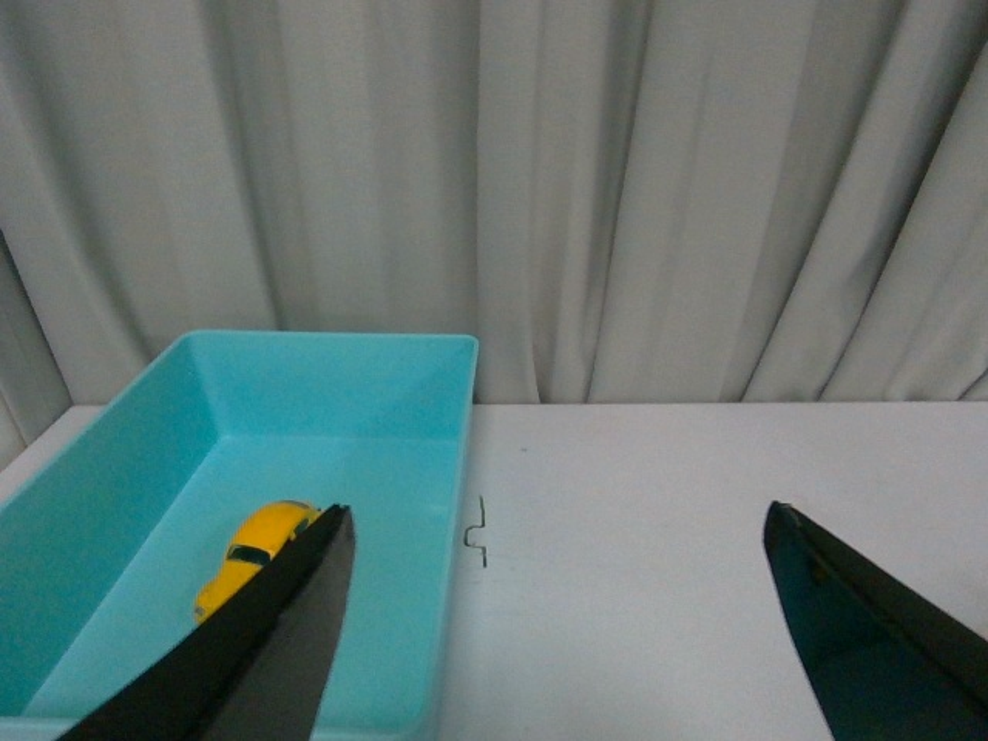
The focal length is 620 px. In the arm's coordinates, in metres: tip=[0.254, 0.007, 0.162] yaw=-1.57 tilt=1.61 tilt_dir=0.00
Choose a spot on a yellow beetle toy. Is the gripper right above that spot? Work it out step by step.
Yellow beetle toy: pixel (250, 550)
Going straight down, the gripper lands: below the picture
Gap right in the picture: about -0.153 m
Gap up in the picture: about 0.205 m
Picture right, in the arm's axes = (cos(yaw), sin(yaw)) = (cos(-1.57), sin(-1.57)) = (0.001, -1.000)
Picture up, in the arm's axes = (-sin(yaw), cos(yaw)) = (1.000, 0.001)
Move = gap right * picture right + gap up * picture up = -0.153 * (0.001, -1.000) + 0.205 * (1.000, 0.001) = (0.205, 0.153) m
New position = tip + move = (0.254, 0.007) + (0.205, 0.153) = (0.459, 0.160) m
Length of the move = sqrt(0.205^2 + 0.153^2) = 0.256 m
Lined up (within 0.02 m)? 0.256 >= 0.02, so no
